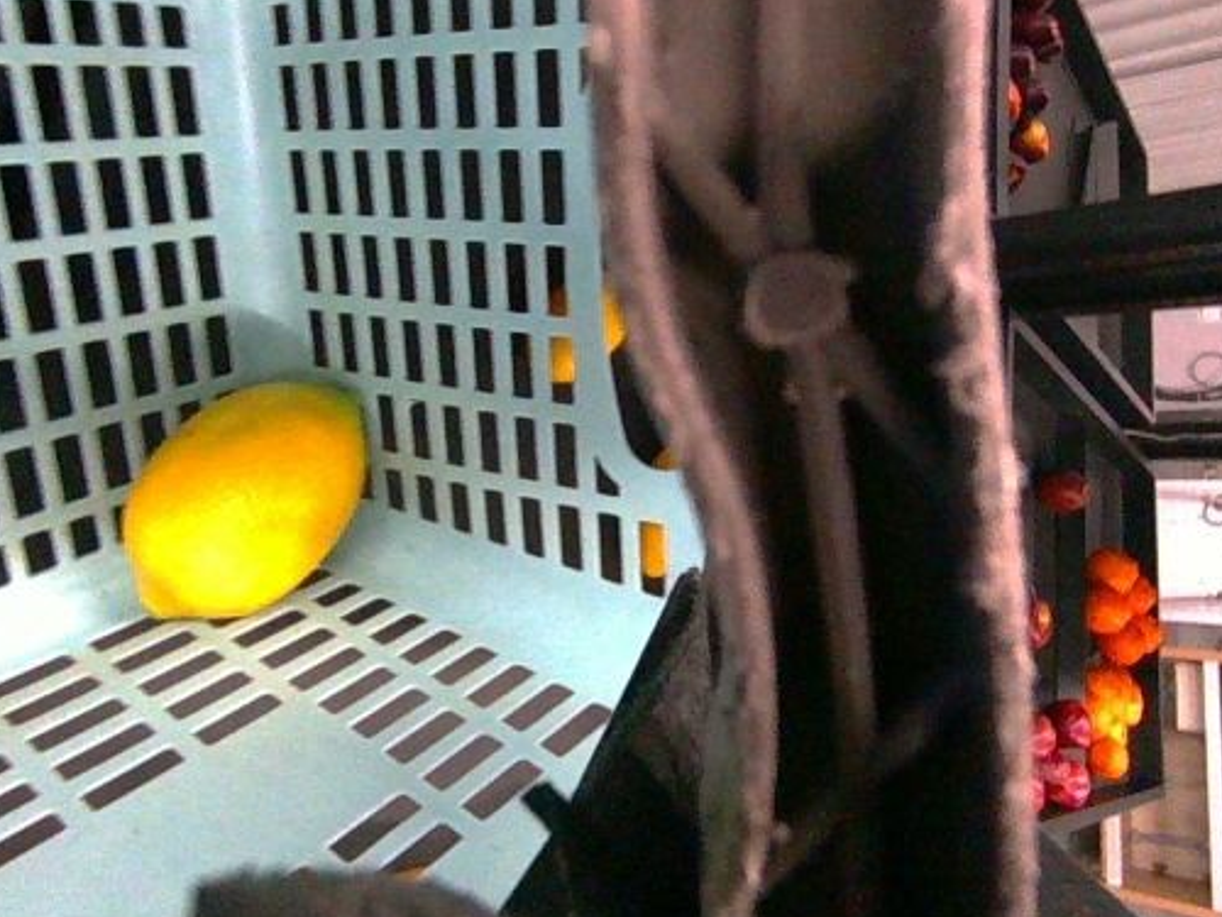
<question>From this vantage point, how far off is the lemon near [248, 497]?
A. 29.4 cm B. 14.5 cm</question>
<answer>A</answer>
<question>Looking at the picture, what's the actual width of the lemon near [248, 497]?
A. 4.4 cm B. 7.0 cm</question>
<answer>B</answer>
